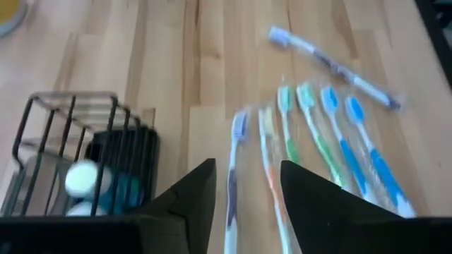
After giving the photo a quarter turn to the right, is the gripper below or above the toothbrush located at (354,109)?
Answer:
above
Rebuilding this photo as paper cutout layers, should the toothbrush located at (354,109) be placed in front of the white cap located at (82,172)?
Answer:
no
Which of the image's two halves, left or right, should you print if you want the toothbrush located at (354,109) out of the print?
Answer:
left
If a pan meant to centre the white cap located at (82,172) went the wrong way, which edge of the view would the white cap located at (82,172) drift toward, right or left?
Answer:
left
